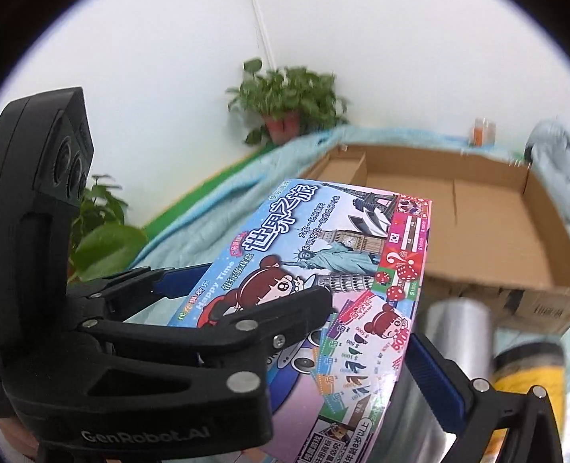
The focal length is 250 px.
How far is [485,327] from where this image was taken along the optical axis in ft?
0.41

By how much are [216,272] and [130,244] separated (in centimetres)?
23.4

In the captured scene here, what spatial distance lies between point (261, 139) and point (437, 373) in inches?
43.84

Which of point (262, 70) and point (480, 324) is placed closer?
point (480, 324)

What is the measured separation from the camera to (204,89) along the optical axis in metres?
0.76

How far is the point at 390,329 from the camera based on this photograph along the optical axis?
10.0 centimetres

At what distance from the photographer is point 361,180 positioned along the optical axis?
465 millimetres

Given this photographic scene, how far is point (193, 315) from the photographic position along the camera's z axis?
131 mm

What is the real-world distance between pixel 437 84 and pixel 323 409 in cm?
100.8

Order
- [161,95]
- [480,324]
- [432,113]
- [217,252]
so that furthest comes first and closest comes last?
[432,113] > [161,95] > [217,252] > [480,324]

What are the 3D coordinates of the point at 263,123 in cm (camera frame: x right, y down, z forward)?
(-10.1, -49.9, 105.1)

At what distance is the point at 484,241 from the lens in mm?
281

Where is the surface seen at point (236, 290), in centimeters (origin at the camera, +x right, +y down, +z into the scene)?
(-2.9, 3.4, 13.8)

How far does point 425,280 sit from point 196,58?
942 millimetres

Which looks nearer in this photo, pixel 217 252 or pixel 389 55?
pixel 217 252

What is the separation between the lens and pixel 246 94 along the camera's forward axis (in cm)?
84.4

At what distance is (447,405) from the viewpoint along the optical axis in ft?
0.17

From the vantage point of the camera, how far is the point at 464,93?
60.8 centimetres

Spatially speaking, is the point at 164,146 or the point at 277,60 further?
the point at 277,60

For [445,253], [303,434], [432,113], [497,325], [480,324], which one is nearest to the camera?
[303,434]

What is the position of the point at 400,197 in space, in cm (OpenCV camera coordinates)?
(8.6, -2.7, 16.8)

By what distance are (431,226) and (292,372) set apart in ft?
1.14

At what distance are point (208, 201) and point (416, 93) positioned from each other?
832 millimetres
